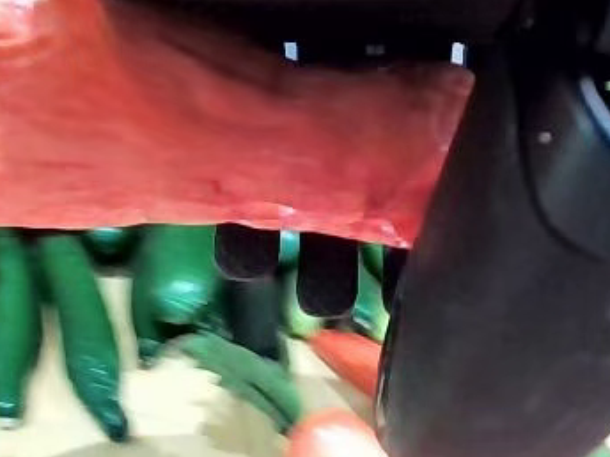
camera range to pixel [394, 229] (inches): 3.9
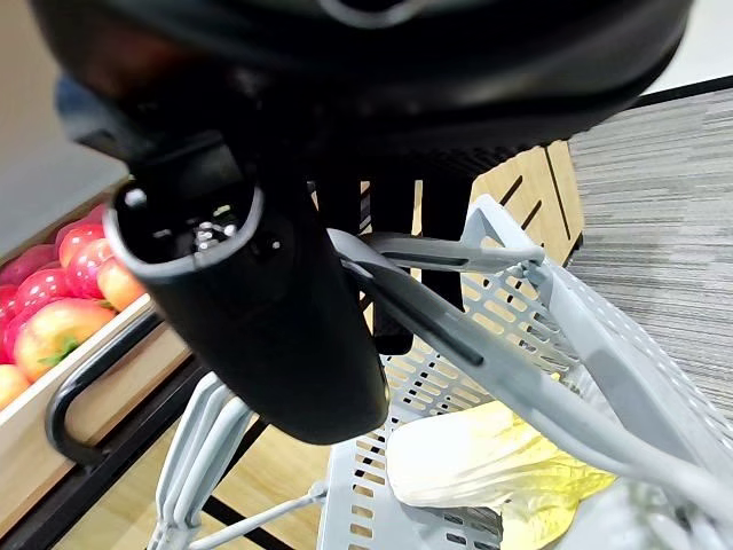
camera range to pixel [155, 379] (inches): 11.3
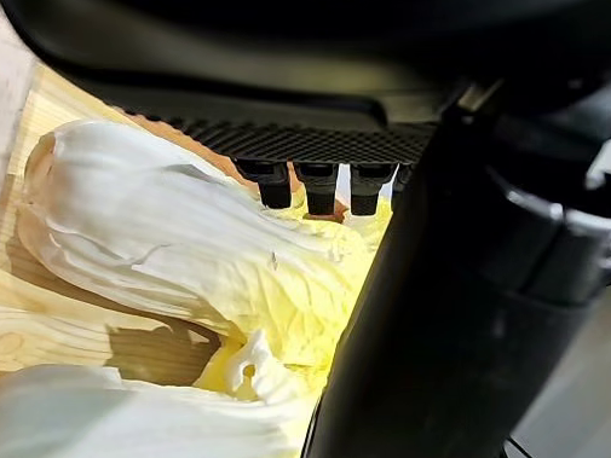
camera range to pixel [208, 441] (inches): 5.9
